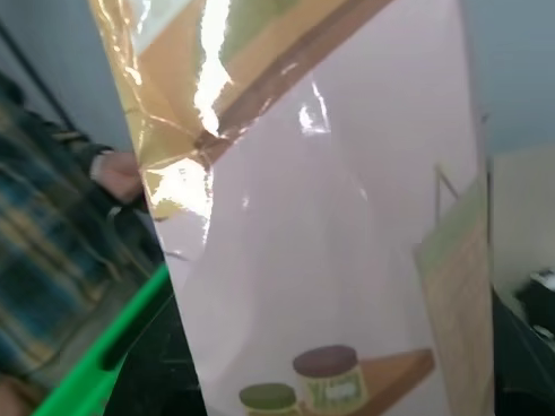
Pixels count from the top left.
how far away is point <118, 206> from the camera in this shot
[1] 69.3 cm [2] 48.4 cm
[1] 69.3 cm
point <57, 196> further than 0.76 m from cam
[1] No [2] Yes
[1] No
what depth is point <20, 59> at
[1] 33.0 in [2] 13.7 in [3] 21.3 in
[1] 33.0 in
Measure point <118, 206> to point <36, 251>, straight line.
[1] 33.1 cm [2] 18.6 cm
[2] 18.6 cm
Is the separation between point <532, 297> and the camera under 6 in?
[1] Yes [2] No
[2] No
